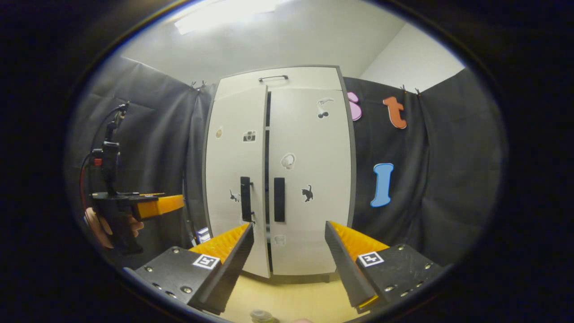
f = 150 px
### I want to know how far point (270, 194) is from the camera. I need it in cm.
That's 44.0 centimetres.

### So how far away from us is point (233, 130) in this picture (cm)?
Around 45.5 centimetres.

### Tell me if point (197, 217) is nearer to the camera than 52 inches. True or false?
true

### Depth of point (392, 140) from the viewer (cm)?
Roughly 73.2 centimetres from the viewpoint.

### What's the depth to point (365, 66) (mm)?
That's 1489 millimetres.

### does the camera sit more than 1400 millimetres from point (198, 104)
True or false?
false

